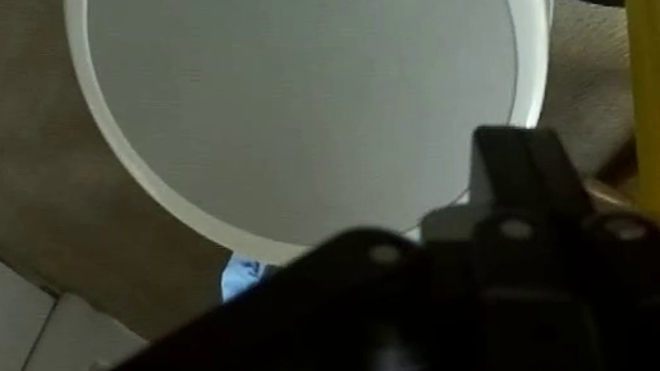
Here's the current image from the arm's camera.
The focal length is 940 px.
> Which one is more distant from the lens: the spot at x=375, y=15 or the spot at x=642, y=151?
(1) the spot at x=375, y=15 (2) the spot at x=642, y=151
2
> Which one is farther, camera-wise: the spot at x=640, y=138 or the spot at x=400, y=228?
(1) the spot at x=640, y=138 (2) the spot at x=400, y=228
1
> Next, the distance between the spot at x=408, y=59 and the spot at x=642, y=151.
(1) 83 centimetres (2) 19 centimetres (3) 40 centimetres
3
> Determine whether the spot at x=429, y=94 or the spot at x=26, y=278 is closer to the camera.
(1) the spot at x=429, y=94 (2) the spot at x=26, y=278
1
